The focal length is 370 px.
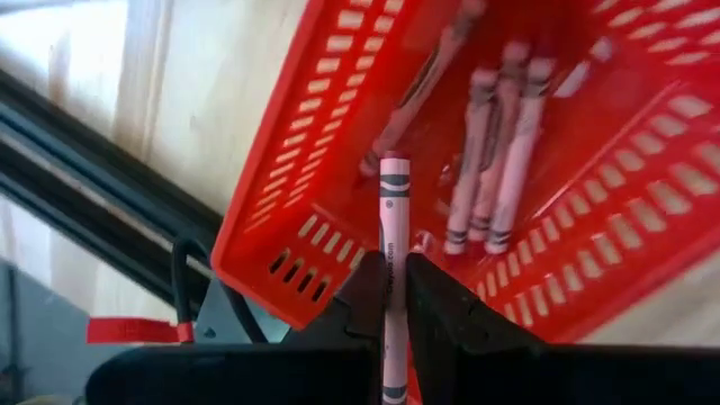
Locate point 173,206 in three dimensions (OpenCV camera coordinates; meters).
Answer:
(-0.103, 0.000, 0.198)

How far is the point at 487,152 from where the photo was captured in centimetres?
14.0

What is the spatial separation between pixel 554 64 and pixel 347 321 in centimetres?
11.2

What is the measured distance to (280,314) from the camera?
14.5 centimetres

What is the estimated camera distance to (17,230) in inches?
11.19

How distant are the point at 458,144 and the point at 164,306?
24.2 centimetres

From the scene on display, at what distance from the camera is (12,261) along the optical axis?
0.310 meters

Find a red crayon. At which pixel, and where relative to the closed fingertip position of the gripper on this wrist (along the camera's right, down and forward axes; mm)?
(394,282), offset (-2, 0, -17)

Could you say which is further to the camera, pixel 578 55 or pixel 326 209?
pixel 326 209

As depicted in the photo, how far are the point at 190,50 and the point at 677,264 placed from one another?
19.5 cm

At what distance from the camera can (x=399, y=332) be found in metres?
0.095

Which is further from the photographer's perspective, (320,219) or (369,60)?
(320,219)

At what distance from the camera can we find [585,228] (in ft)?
0.406

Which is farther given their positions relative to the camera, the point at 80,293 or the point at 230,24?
the point at 80,293

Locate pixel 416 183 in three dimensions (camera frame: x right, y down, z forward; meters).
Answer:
(0.023, -0.010, 0.159)

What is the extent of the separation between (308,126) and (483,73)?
0.064 meters

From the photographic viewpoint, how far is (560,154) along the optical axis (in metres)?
0.135

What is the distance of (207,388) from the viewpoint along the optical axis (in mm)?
36
